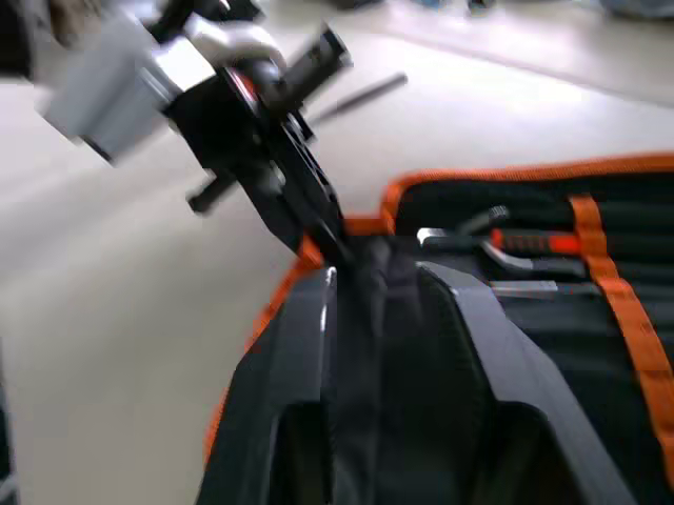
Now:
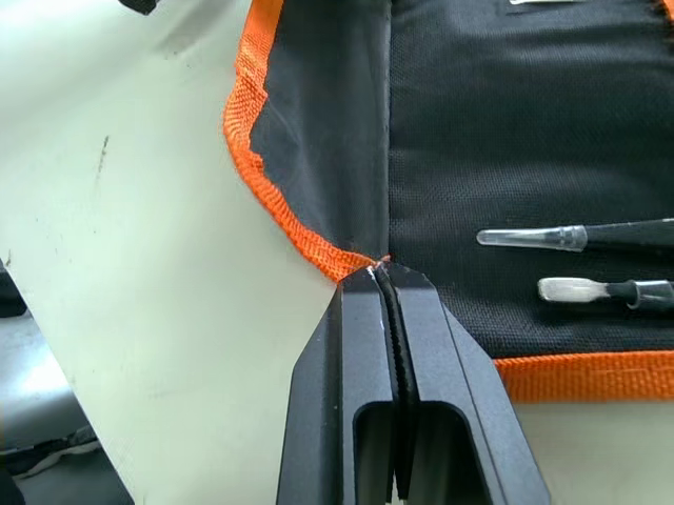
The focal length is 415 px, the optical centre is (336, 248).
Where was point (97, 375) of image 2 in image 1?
out of view
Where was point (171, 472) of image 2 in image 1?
out of view
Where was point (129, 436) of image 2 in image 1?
out of view
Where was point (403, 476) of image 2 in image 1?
on the gripper
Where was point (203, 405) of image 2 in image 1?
out of view
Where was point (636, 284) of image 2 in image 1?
out of view
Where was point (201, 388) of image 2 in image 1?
out of view
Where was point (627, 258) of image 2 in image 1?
out of view
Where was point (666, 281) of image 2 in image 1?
out of view
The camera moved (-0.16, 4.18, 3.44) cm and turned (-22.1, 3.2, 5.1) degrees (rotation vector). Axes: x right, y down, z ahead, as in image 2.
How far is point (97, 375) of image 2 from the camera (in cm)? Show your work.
Same point in image 1: out of view, so can't triangulate
Depth ≈ 9.4 cm
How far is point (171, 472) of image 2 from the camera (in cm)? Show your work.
Same point in image 1: out of view, so can't triangulate
Depth ≈ 8.2 cm
